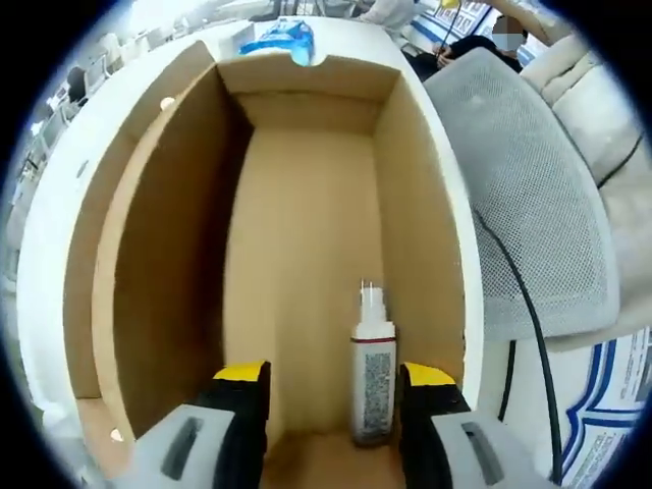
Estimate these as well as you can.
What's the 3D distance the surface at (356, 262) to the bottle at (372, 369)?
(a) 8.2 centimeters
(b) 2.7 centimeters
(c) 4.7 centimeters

(a)

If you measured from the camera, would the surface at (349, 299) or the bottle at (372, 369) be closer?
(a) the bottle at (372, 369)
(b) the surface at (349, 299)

(a)

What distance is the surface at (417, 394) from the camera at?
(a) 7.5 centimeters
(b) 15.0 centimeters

(a)

